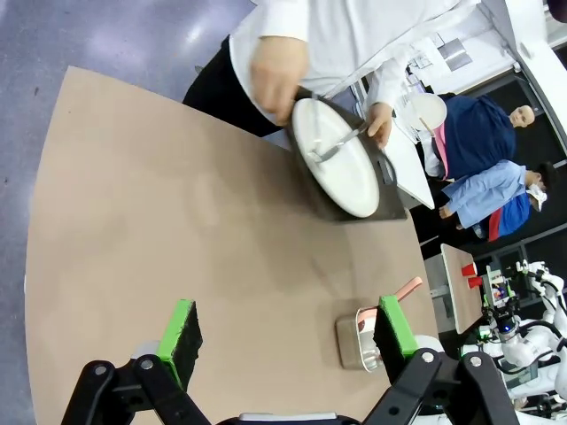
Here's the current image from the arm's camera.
(1) Report the depth value at point x=59, y=125.
A: 0.33 m
B: 0.21 m
Solution: A: 0.33 m
(2) Is point x=541, y=106 more remote from the camera than point x=518, y=234?
A: Yes
B: No
Solution: B: No
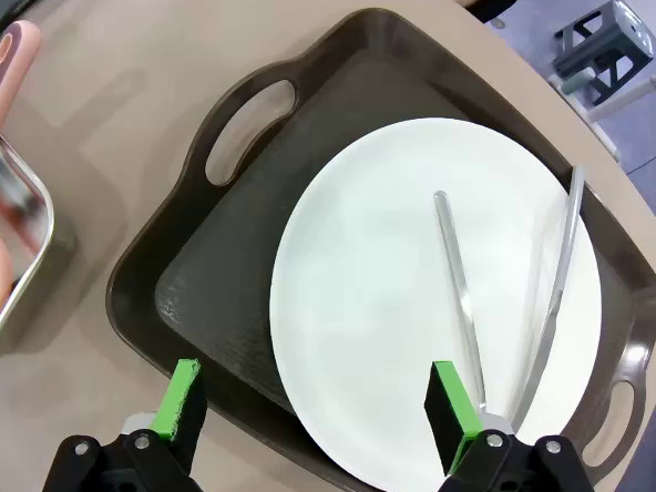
(3) Report the depth value at point x=171, y=167.
A: 0.50 m
B: 0.25 m
Solution: B: 0.25 m
(4) Is point x=552, y=269 more remote from the camera than point x=651, y=120?
A: No
B: Yes
Solution: A: No
